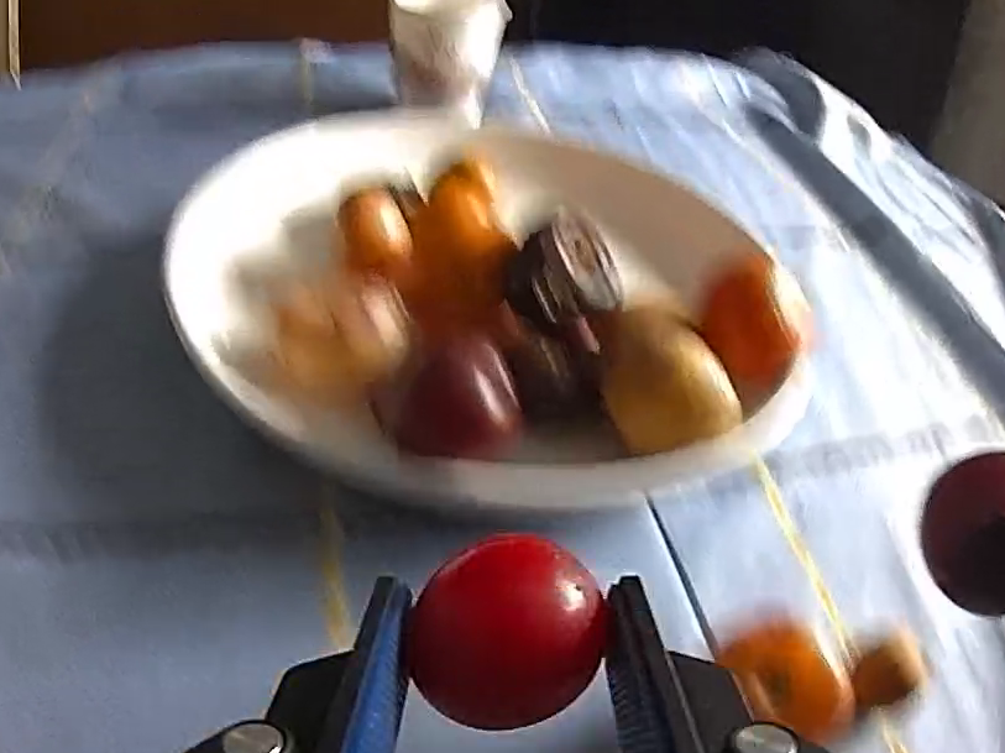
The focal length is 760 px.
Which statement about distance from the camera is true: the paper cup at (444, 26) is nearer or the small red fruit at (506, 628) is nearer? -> the small red fruit is nearer
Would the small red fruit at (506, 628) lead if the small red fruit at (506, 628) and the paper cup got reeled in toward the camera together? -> yes
